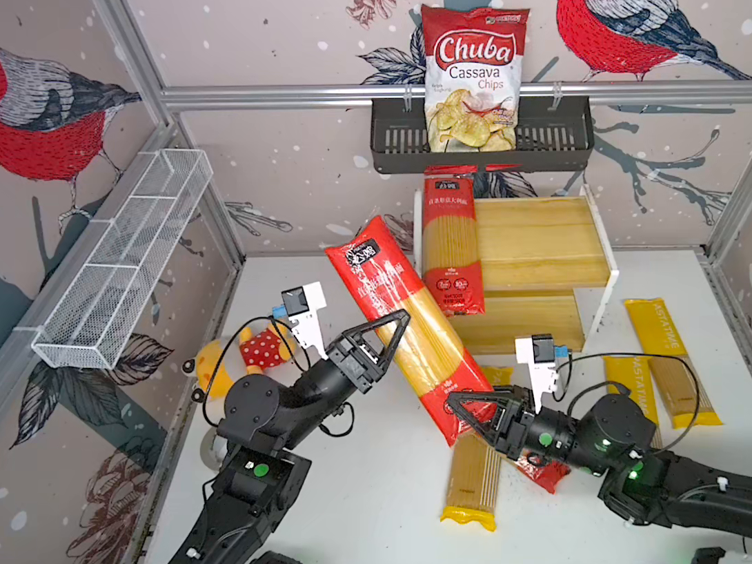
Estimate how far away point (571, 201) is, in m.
0.848
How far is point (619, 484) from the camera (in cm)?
55.5
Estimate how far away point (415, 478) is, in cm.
89.2
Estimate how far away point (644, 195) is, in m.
1.176
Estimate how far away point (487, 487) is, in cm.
84.8
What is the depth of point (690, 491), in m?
0.535
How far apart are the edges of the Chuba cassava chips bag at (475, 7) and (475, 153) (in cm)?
24.3
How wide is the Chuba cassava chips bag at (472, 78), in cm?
17.0
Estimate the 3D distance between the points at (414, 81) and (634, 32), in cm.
40.9
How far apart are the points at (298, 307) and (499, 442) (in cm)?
28.4
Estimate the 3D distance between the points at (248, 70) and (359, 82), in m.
0.203
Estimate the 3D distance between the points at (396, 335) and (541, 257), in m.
0.284
